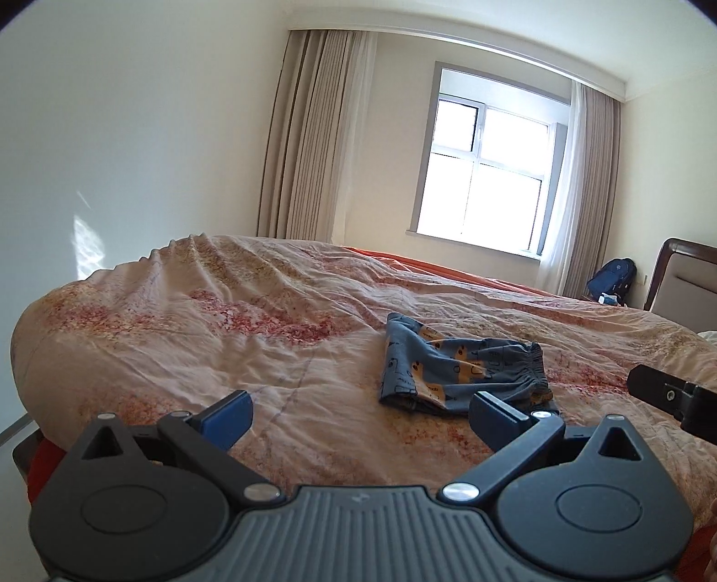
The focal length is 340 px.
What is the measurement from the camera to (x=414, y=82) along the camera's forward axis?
262.7cm

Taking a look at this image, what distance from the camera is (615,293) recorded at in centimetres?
208.5

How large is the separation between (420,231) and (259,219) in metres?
1.44

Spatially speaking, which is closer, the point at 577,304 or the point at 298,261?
the point at 298,261

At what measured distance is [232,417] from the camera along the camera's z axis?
0.11 meters

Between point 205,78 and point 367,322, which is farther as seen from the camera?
point 205,78

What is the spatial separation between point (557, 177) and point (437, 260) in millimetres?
1733

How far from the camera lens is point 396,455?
0.27 meters

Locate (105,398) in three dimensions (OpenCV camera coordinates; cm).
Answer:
(-24.6, 9.9, 24.9)

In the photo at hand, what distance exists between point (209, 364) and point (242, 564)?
1.206ft

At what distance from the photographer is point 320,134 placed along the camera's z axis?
2.68 m

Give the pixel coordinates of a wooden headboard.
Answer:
(687,279)

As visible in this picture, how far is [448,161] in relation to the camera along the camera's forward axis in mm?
3378

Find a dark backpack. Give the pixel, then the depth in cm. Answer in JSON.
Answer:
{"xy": [611, 277], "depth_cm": 217.3}

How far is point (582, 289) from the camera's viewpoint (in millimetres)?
2668

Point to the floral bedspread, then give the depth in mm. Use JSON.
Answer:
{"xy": [220, 342], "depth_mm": 415}

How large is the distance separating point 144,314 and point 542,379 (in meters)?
0.52

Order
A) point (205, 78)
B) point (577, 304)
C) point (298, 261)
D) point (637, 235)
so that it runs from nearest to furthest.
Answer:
1. point (298, 261)
2. point (577, 304)
3. point (205, 78)
4. point (637, 235)

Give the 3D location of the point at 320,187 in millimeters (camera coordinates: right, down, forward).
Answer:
(-319, -884, 2780)

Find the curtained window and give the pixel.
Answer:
(486, 174)

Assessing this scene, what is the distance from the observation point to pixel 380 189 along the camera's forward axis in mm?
2887
